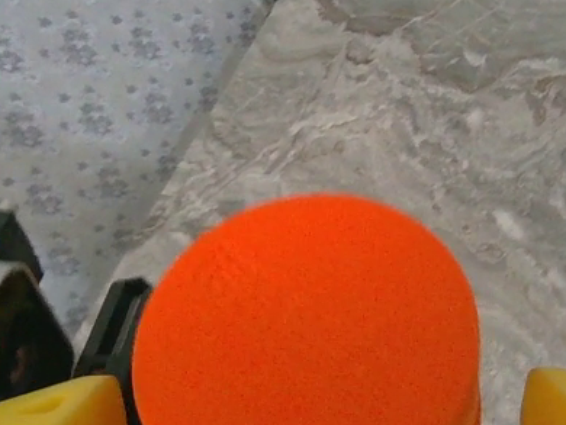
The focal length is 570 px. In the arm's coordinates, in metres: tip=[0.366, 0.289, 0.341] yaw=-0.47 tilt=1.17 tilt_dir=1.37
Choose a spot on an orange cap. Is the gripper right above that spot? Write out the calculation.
Orange cap: pixel (306, 344)
Where the gripper would land: (323, 400)
Error right in the image ≈ 0.011 m (as if seen from straight overhead; perspective puts the point's pixel left of the landing spot)
Error up in the image ≈ 0.000 m
Image right, in the arm's axes = (cos(yaw), sin(yaw)) = (cos(-0.47), sin(-0.47)) = (0.892, -0.453)
Image up, in the arm's axes = (-sin(yaw), cos(yaw)) = (0.453, 0.892)
Move = error right * image right + error up * image up = 0.011 * (0.892, -0.453) + 0.000 * (0.453, 0.892) = (0.010, -0.005) m
Target = tip + move = (0.366, 0.289) + (0.010, -0.005) = (0.376, 0.284) m
Distance to move = sqrt(0.010^2 + (-0.005)^2) = 0.011 m
Lined up (within 0.02 m)? 0.011 < 0.02, so yes
